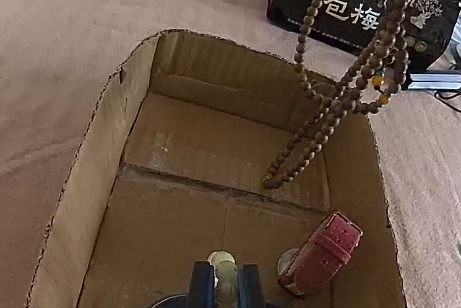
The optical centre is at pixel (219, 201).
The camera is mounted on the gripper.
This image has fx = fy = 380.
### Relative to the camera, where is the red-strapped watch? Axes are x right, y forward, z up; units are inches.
(2.3, 7.6, -1.4)

